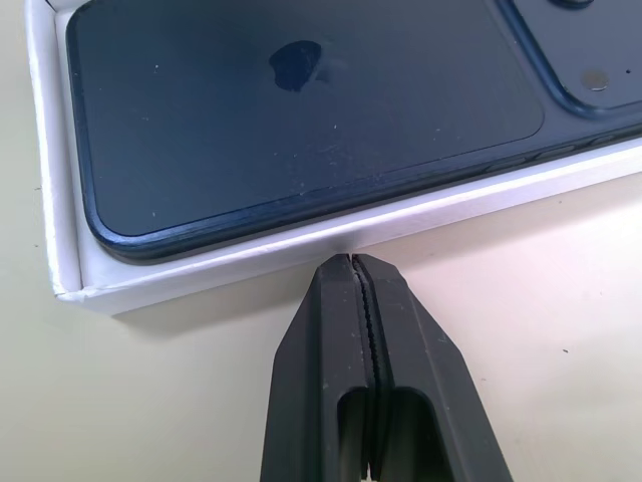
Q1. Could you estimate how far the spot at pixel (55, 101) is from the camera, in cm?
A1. The spot at pixel (55, 101) sits about 10.2cm away.

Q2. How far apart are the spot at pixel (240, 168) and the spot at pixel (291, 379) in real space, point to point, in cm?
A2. The distance is about 4.9cm.

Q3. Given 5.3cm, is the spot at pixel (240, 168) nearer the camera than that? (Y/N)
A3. N.

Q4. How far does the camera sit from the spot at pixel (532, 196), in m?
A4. I'd estimate 0.099m.

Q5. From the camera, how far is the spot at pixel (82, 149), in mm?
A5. Roughly 93mm.

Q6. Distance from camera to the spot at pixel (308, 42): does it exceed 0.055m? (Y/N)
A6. Y.

